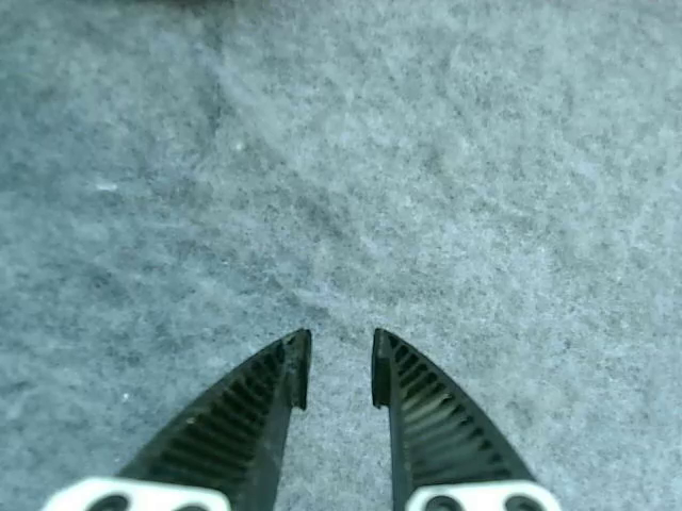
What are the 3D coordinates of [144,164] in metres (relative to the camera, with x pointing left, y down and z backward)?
(0.058, -0.025, -0.134)

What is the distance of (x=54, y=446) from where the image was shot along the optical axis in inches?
4.64

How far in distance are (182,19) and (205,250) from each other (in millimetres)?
70

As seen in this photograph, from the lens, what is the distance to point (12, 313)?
120 millimetres

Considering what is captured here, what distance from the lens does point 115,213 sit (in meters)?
0.13

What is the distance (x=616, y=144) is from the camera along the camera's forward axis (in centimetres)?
18.5

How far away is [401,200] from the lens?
0.15 meters

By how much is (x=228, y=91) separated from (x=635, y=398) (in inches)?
6.69

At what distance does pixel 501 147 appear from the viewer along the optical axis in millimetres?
169

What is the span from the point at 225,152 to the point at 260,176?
0.039ft

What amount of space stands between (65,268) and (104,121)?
0.136 feet

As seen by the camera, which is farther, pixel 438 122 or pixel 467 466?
pixel 438 122

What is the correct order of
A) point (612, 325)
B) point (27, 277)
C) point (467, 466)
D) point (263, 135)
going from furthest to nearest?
point (612, 325) > point (263, 135) > point (27, 277) > point (467, 466)

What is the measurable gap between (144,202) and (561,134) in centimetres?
14.5

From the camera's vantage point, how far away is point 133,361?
0.412 ft

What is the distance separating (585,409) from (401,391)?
96 mm

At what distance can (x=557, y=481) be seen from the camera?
155 mm

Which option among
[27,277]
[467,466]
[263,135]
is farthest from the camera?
[263,135]

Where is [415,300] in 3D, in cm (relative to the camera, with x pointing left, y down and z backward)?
(-1.9, 1.4, -15.0)

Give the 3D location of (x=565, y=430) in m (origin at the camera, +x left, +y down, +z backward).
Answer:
(-0.070, 0.057, -0.159)

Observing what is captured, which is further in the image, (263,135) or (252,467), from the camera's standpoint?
(263,135)

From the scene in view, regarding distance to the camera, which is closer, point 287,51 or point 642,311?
point 287,51

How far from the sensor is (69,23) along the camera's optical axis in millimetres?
133
